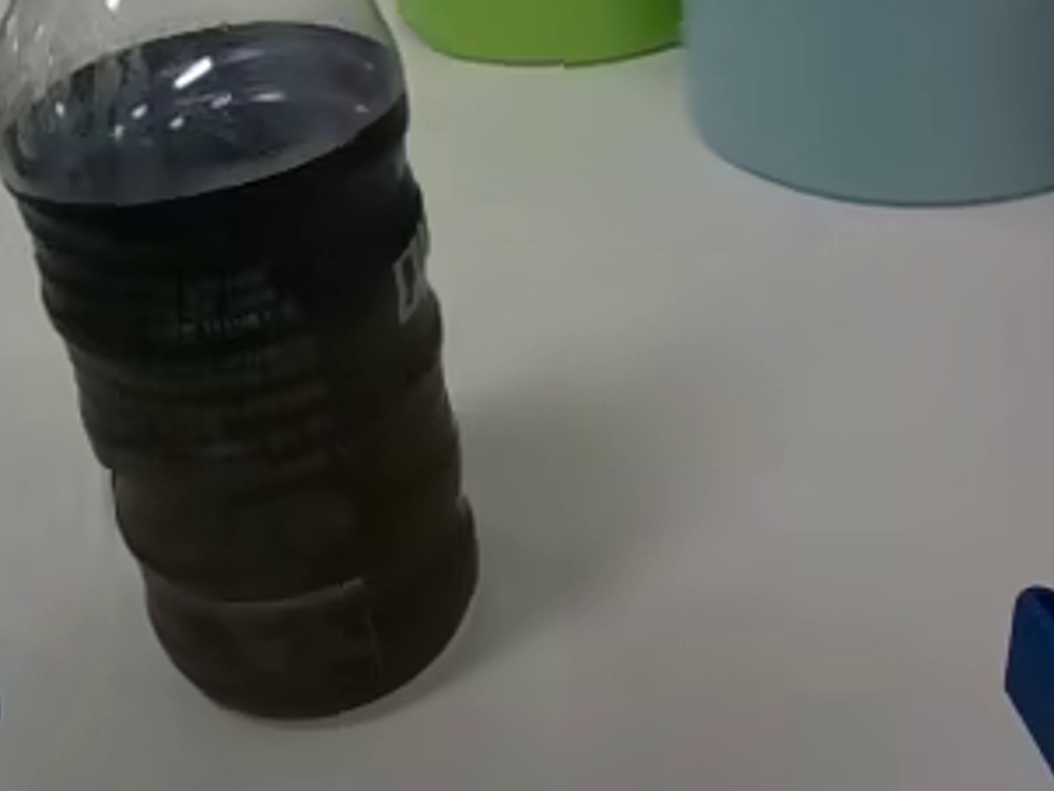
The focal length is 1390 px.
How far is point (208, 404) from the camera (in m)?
0.23
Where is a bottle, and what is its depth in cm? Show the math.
Pixel: (201, 141)
Opposite edges: (38, 267), (403, 144)
Span in pixels = √((403 - 38)² + (267 - 144)²) = 385 px
Physical span ≈ 6.2 cm
Depth = focal length · physical span / span in pixels = 1390 · 6.2 / 385 = 22.4 cm
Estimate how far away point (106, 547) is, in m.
0.32
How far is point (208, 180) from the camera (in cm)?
20.5
